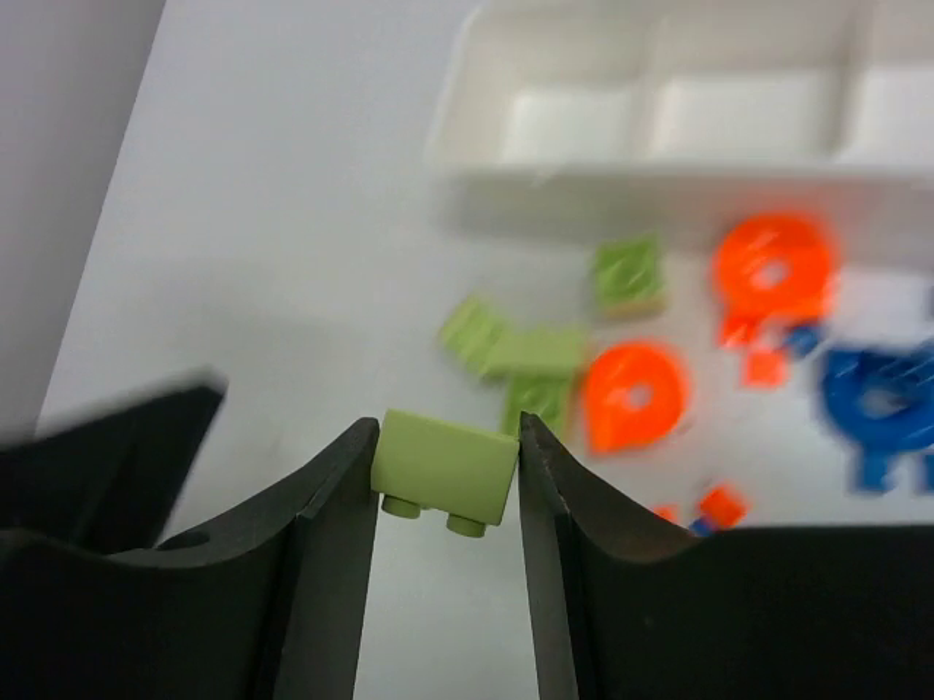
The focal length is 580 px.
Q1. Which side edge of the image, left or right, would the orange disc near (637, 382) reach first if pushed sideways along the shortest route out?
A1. Right

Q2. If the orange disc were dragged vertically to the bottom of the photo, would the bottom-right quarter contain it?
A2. Yes

